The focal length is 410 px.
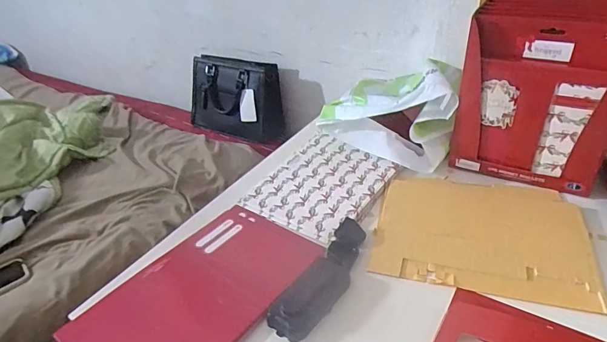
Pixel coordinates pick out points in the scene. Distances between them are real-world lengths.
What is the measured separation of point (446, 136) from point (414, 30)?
306 mm

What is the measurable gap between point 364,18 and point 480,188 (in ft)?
1.570

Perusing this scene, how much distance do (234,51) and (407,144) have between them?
0.646 meters

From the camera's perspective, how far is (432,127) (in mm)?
694

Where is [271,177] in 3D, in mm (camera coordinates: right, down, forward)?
(-53, 11, 679)

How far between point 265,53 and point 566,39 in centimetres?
75.0

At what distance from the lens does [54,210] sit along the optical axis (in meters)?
0.854

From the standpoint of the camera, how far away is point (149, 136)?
3.558ft

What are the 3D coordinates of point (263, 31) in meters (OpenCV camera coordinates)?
(-0.107, -0.371, 1.084)

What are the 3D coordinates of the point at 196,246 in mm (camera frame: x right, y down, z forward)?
(-146, 103, 559)

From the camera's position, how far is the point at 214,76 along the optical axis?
1.090 meters

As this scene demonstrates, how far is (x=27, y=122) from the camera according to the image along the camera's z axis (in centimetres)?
108.4

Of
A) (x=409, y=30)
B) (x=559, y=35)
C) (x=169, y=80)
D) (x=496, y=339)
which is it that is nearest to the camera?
(x=496, y=339)

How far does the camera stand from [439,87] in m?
0.638

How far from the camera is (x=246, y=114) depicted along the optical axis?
3.551 ft

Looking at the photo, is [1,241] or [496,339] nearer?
[496,339]

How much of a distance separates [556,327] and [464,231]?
0.512 ft

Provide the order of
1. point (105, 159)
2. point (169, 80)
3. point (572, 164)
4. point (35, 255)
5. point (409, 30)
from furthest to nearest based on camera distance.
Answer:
point (169, 80) > point (105, 159) > point (409, 30) > point (35, 255) > point (572, 164)

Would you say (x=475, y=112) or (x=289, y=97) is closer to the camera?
(x=475, y=112)

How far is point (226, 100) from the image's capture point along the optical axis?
3.619 feet

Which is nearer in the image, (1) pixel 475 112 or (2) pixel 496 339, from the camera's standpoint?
(2) pixel 496 339

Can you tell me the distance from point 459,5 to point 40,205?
0.931 m

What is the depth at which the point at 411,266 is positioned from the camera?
51.0 centimetres
